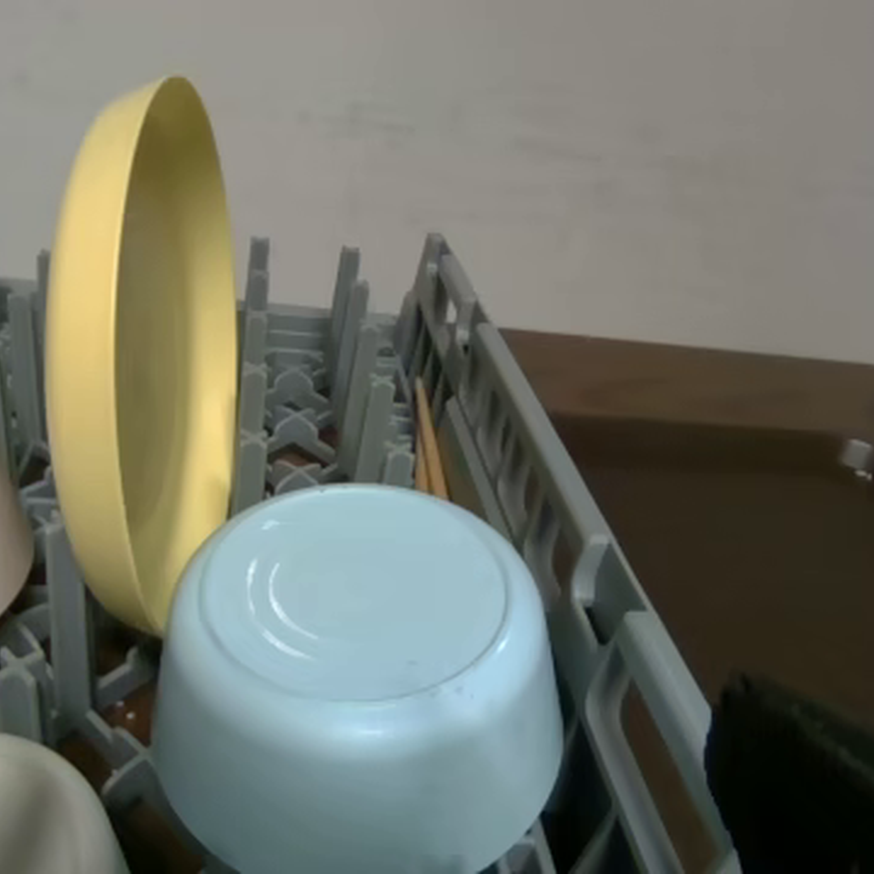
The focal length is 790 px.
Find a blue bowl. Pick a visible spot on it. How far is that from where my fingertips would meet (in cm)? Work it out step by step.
Where the fingertips would meet: pixel (316, 717), depth ≈ 9.5 cm
Blue bowl: pixel (355, 656), depth ≈ 18.6 cm
Ahead = object depth - fingertip depth = 18.6 - 9.5 = 9.1 cm
Right of the fingertips ≈ 0.8 cm
Down from the fingertips ≈ 1.8 cm
Straight-line distance = √(ahead² + right² + down²) = √(9.1² + 0.8² + 1.8²) = 9.3 cm
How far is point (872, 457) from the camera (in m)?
0.497
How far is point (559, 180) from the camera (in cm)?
57.4
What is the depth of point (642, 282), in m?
0.618
